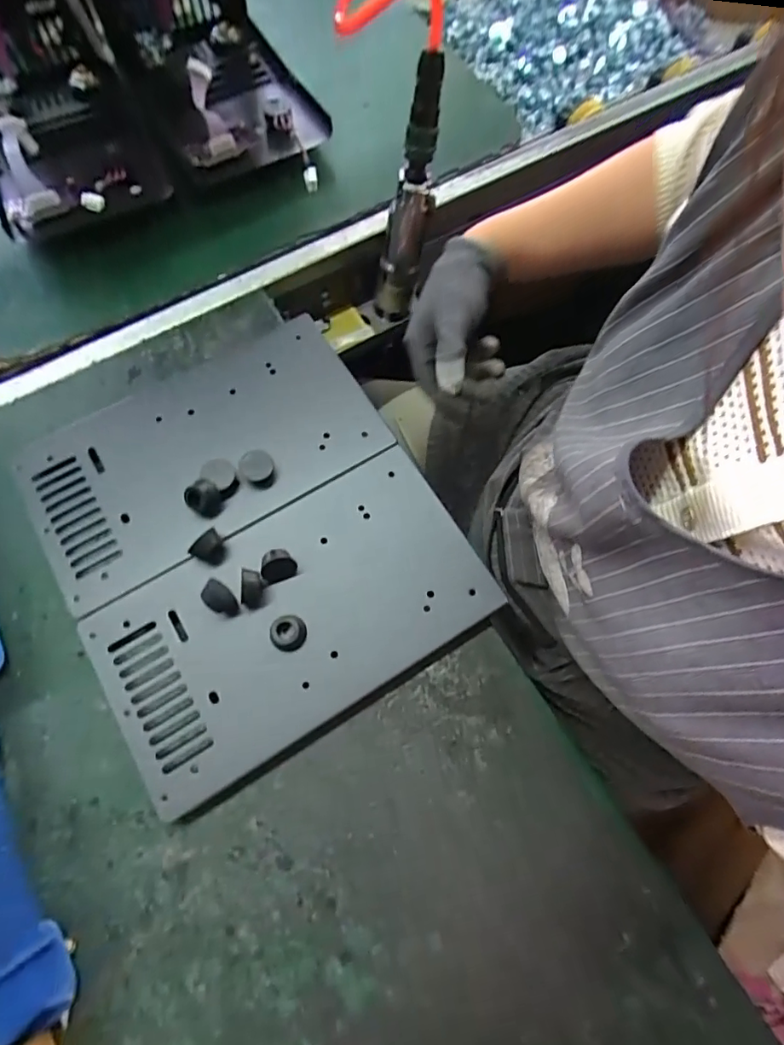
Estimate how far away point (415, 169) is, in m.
0.477
